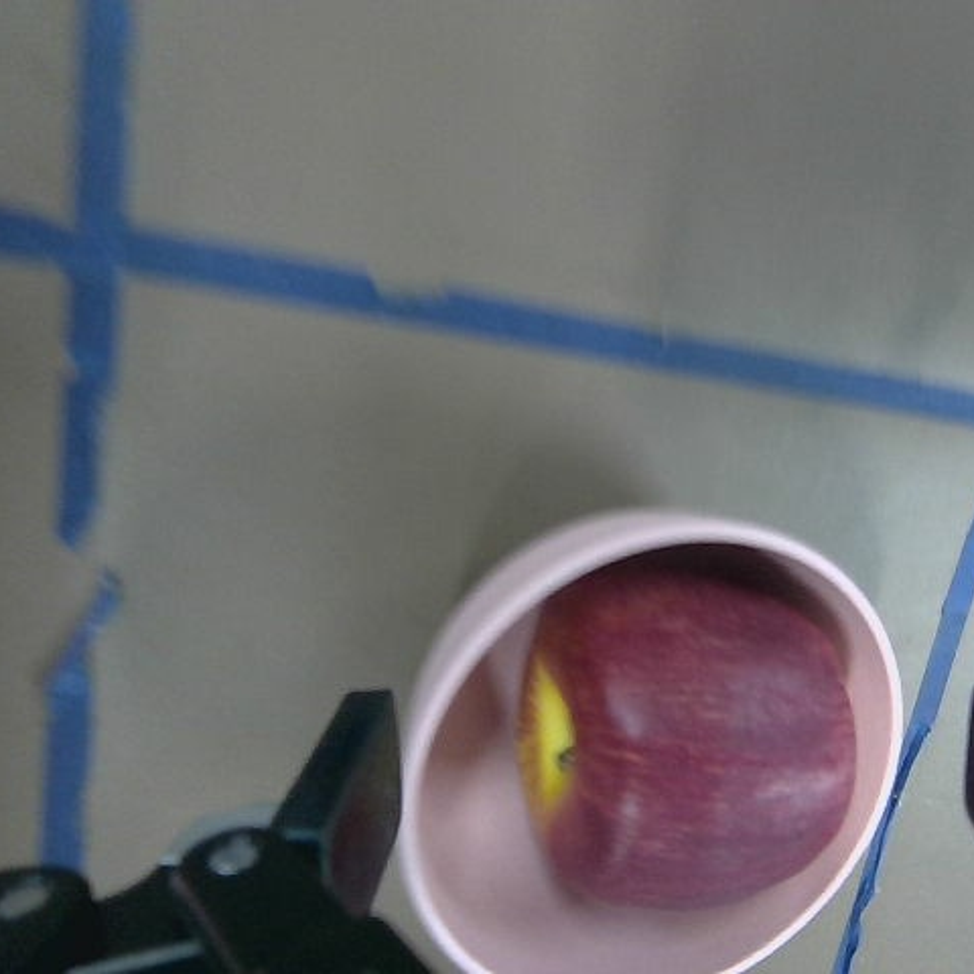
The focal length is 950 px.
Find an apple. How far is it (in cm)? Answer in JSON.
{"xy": [686, 735], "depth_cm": 20.0}
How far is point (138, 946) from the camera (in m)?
0.095
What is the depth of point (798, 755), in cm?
20.7
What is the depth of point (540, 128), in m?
0.218
